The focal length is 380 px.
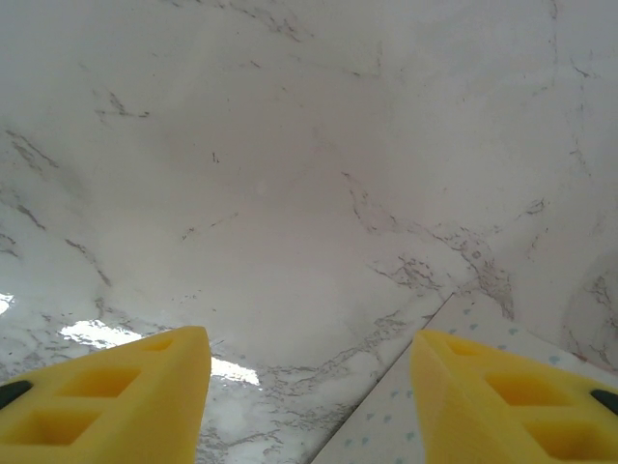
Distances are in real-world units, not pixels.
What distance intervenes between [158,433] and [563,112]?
22.2 cm

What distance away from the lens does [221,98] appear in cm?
12.6

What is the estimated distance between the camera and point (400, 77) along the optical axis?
0.493 feet

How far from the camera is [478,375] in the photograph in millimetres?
68

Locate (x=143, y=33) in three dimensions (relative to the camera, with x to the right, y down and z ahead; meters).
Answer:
(-0.050, -0.060, 0.114)

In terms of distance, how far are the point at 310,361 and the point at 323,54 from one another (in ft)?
0.405

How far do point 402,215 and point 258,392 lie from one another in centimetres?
9.7

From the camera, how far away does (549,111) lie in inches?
7.33

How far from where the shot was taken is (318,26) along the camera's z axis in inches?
5.26

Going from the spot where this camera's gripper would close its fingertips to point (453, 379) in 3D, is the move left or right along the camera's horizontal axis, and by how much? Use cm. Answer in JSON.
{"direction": "right", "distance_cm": 2.6}

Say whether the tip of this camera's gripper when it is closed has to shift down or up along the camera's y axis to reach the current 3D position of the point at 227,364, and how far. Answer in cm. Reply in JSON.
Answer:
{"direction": "down", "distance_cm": 2.3}

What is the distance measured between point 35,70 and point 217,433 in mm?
143

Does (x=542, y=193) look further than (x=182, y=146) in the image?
Yes

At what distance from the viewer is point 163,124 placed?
0.121 meters

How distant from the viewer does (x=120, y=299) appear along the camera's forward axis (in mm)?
127

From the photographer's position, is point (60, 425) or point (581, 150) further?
point (581, 150)

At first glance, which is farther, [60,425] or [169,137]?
[169,137]

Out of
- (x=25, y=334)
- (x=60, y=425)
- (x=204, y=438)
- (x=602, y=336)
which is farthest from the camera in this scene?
(x=602, y=336)

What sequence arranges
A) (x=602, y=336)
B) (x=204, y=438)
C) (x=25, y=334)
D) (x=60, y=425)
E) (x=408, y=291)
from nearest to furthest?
(x=60, y=425) < (x=25, y=334) < (x=204, y=438) < (x=408, y=291) < (x=602, y=336)

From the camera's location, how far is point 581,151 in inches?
7.94

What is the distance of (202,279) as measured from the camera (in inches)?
5.39

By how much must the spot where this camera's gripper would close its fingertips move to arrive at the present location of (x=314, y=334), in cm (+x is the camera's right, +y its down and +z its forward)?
(0.2, 1.4, 6.6)

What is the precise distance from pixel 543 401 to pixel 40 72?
0.145 meters

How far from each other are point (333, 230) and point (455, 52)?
91mm

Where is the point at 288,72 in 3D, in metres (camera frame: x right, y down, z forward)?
(-0.007, -0.056, 0.133)

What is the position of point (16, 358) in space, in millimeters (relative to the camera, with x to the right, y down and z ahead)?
(-93, 41, 119)

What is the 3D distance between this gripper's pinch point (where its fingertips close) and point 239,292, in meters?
0.056
